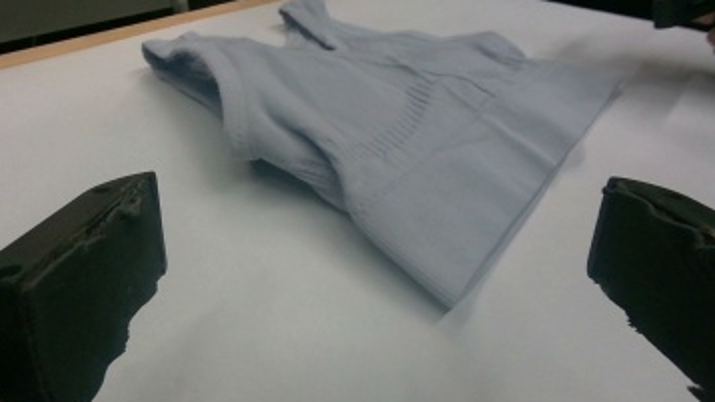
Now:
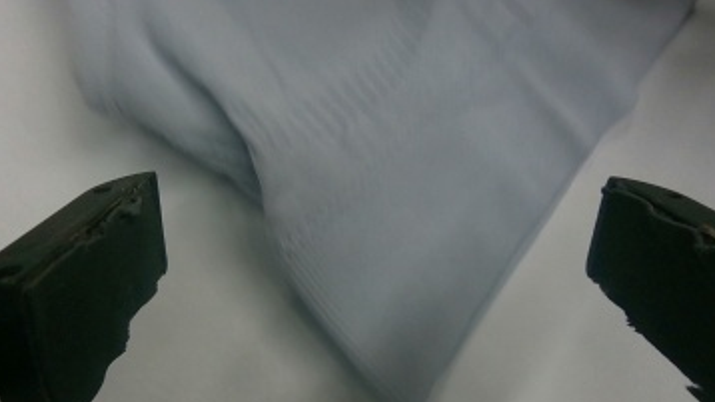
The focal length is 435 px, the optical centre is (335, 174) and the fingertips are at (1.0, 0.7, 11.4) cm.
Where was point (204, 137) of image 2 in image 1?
[303, 161]
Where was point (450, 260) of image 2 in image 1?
[464, 228]
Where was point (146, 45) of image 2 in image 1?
[265, 115]
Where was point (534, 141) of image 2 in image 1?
[512, 164]
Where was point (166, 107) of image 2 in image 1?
[280, 145]
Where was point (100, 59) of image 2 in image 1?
[241, 123]
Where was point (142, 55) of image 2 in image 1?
[264, 119]
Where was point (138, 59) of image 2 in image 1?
[262, 122]
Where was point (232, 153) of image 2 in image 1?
[319, 168]
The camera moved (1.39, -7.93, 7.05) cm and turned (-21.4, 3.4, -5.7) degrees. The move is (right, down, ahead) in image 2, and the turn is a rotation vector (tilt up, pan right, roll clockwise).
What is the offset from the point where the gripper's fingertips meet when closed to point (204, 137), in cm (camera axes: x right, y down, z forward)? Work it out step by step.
Match in image 1: (303, 161)
Lens distortion: small
Without the rotation = (303, 161) rotated by (21.4, -3.4, 5.7) degrees = (283, -17)
Disparity in y = -17 − 137 = -154 px
Pixels from centre = -17 − 174 = -191 px
Depth = (focal length × move down − pixels from centre × move ahead) / disparity = (435 × (-7.93) − (-191) × 7.05) / (-154) = (-3449.55 − (-1346.55)) / (-154) = -2103 / (-154) = 13.7 cm
Right of the camera = (x − centre x) × depth / focal length = (204 − 335) × 13.7 / 435 = -4.1 cm
Down from the camera = (y − centre y) × depth / focal length = (137 − 174) × 13.7 / 435 = -1.2 cm
Offset = (right, down, depth) − fingertips = (-4.1, -1.2, 13.7) − (1.0, 0.7, 11.4) = (-5.1, -1.9, 2.3) cm
Would closing now pinch that exact spot? no
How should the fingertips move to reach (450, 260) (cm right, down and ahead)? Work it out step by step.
Match in image 1: (464, 228)
Lens distortion: small
Without the rotation = (464, 228) rotated by (21.4, -3.4, 5.7) degrees = (440, 75)
Disparity in y = 75 − 260 = -185 px
Pixels from centre = 75 − 174 = -99 px
Depth = (focal length × move down − pixels from centre × move ahead) / disparity = (435 × (-7.93) − (-99) × 7.05) / (-185) = (-3449.55 − (-697.95)) / (-185) = -2751.6 / (-185) = 14.9 cm
Right of the camera = (x − centre x) × depth / focal length = (450 − 335) × 14.9 / 435 = 3.9 cm
Down from the camera = (y − centre y) × depth / focal length = (260 − 174) × 14.9 / 435 = 2.9 cm
Offset = (right, down, depth) − fingertips = (3.9, 2.9, 14.9) − (1.0, 0.7, 11.4) = (2.9, 2.2, 3.5) cm
Would closing now pinch that exact spot? no
